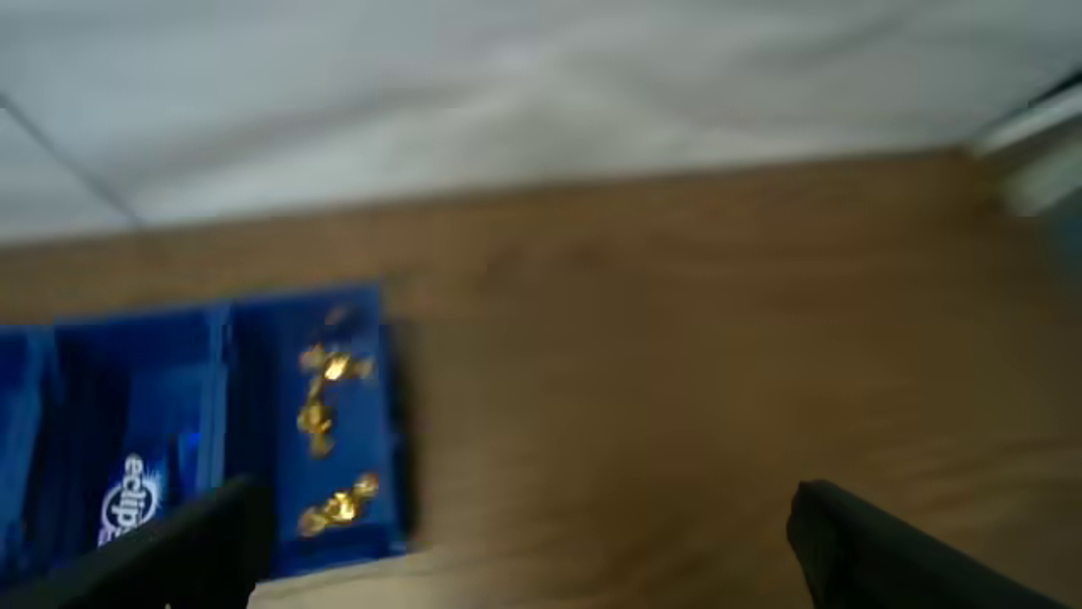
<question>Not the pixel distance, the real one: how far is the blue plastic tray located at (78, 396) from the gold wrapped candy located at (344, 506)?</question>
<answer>17.2 centimeters</answer>
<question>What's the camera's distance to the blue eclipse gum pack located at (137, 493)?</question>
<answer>33.7 centimeters</answer>
